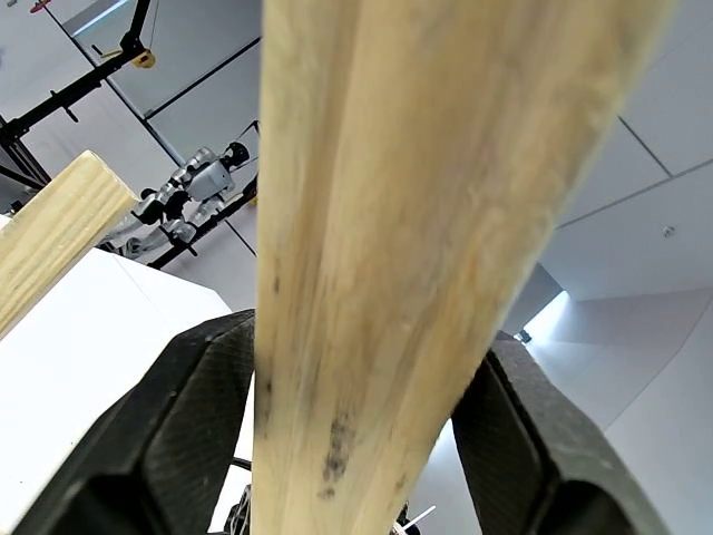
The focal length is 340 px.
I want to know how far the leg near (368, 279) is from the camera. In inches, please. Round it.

I'd say 2 in.

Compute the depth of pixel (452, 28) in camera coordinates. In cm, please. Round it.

I'd say 4 cm.

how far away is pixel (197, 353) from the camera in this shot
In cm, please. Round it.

Close to 7 cm.

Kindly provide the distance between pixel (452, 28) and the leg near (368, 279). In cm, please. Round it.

~3 cm

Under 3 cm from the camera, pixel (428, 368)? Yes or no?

No.

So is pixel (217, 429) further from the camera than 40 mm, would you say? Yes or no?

Yes.

